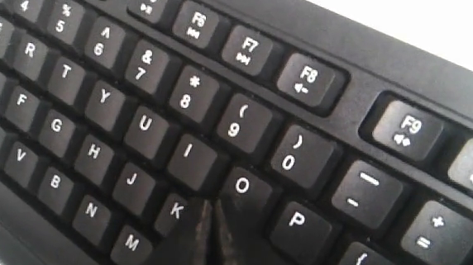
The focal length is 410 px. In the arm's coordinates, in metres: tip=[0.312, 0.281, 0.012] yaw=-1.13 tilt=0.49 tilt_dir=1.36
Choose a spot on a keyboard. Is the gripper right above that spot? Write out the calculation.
Keyboard: pixel (117, 90)
Where the gripper would land: (221, 242)
Error right in the image ≈ -0.040 m
Error up in the image ≈ 0.047 m
Image right, in the arm's axes = (cos(yaw), sin(yaw)) = (cos(-1.13), sin(-1.13)) = (0.427, -0.904)
Image up, in the arm's axes = (-sin(yaw), cos(yaw)) = (0.904, 0.427)
Move = error right · image right + error up · image up = -0.040 · (0.427, -0.904) + 0.047 · (0.904, 0.427) = (0.025, 0.056) m
Target = tip + move = (0.312, 0.281) + (0.025, 0.056) = (0.337, 0.337) m
Length of the move = √(0.025² + 0.056²) = 0.061 m
Lined up (within 0.02 m)? 0.061 ≥ 0.02, so no
